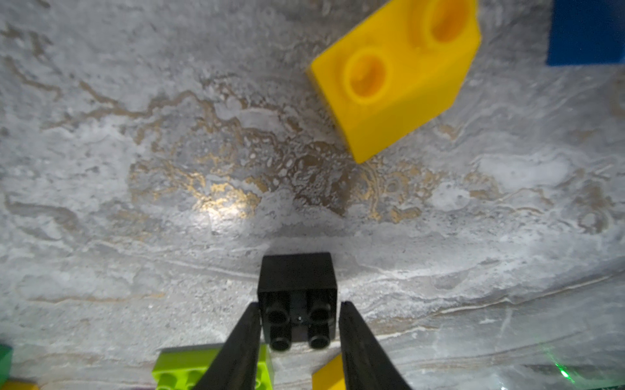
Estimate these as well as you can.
1. Looking at this photo, what's the depth of the black brick @ (297,287)? Tell me briefly.
The black brick @ (297,287) appears at a camera distance of 8.6 centimetres.
2. Looking at this photo, what's the depth of the yellow brick @ (395,77)? Tell me briefly.
The yellow brick @ (395,77) appears at a camera distance of 4.8 centimetres.
3. width check, the black brick @ (297,287) vs 1.8 centimetres: is it wider
Answer yes or no.
yes
